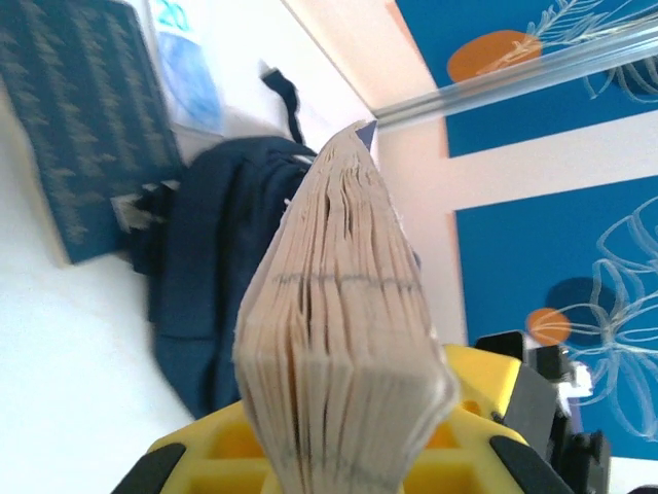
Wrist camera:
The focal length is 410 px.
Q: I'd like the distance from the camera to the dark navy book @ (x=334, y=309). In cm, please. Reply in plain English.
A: The depth at the dark navy book @ (x=334, y=309) is 6.0 cm.
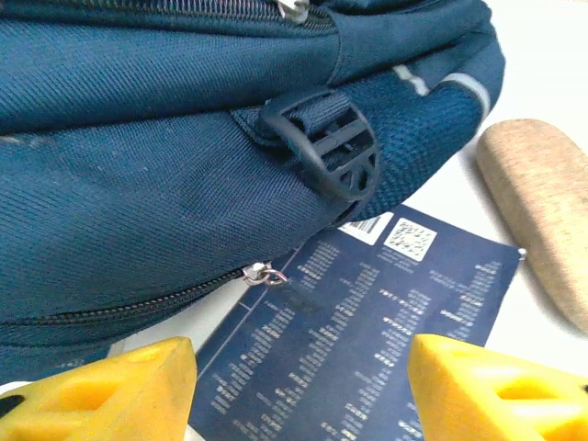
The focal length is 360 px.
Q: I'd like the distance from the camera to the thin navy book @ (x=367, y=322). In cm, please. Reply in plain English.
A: The depth at the thin navy book @ (x=367, y=322) is 20.5 cm.
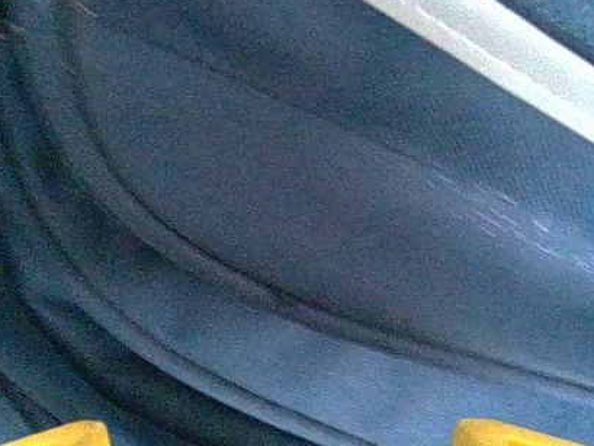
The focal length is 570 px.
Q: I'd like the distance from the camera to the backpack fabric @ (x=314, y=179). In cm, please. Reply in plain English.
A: The depth at the backpack fabric @ (x=314, y=179) is 11.3 cm.
